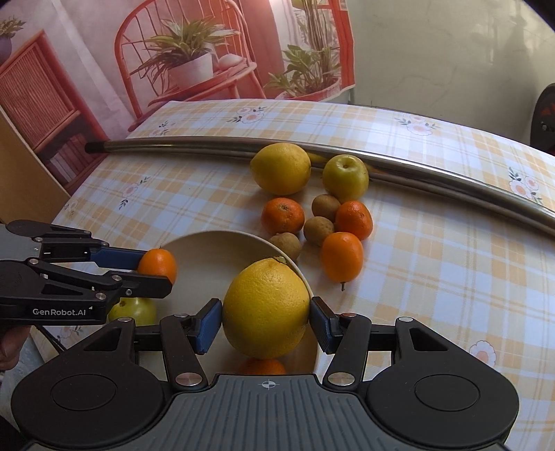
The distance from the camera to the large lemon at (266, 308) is 124 mm.
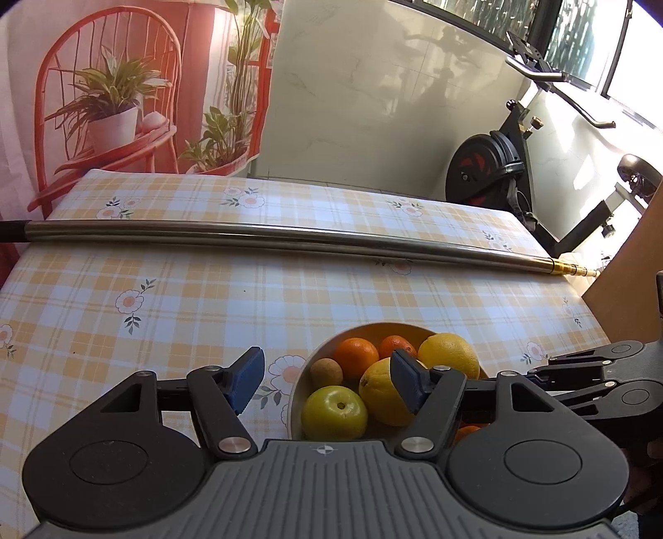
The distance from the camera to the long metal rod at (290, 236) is 354 mm.
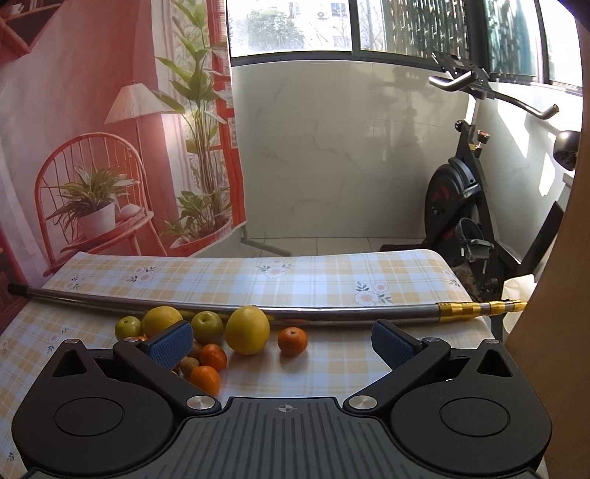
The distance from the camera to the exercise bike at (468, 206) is 872 mm.
